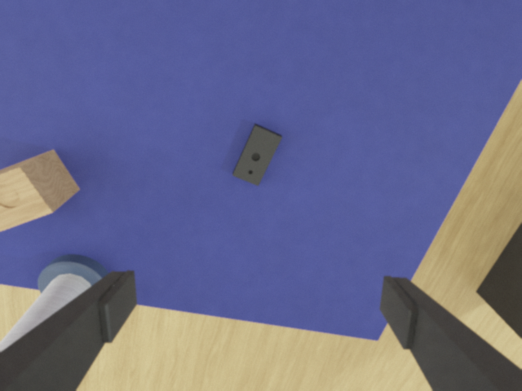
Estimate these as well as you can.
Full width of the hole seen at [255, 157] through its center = 10 mm
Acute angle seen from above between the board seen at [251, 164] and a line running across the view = 65°
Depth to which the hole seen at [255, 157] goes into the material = 6 mm
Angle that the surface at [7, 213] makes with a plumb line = 90°
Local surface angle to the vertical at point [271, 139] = 90°
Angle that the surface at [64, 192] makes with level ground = 90°
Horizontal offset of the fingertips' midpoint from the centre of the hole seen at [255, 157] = 50 mm
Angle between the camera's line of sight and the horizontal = 65°
